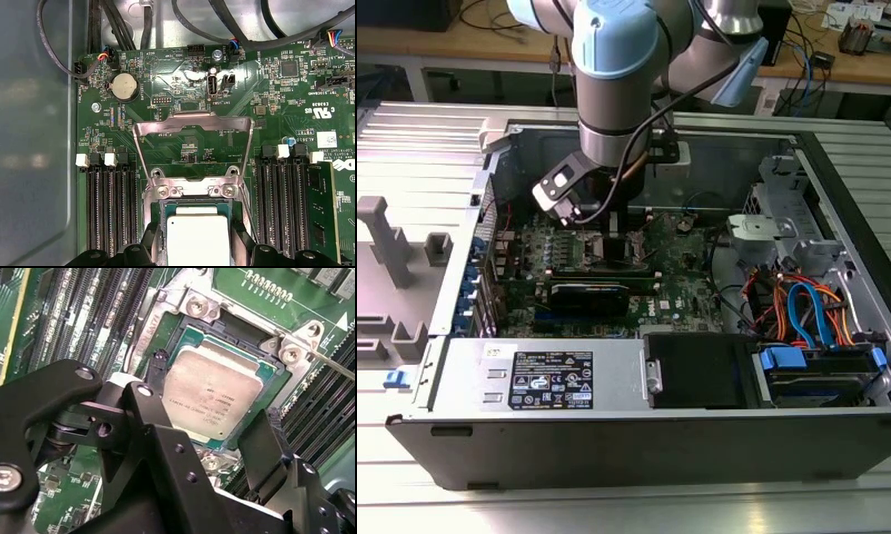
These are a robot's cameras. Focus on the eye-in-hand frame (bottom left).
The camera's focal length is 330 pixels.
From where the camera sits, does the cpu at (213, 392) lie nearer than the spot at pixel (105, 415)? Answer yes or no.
No
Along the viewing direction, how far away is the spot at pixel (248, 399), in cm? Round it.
I'd say 15 cm.
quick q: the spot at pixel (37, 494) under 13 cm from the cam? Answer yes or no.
Yes
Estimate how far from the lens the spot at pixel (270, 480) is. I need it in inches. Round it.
It's 5 in away.
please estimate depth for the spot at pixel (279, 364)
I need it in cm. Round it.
I'd estimate 14 cm.
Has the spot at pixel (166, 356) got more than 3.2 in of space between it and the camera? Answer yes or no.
Yes
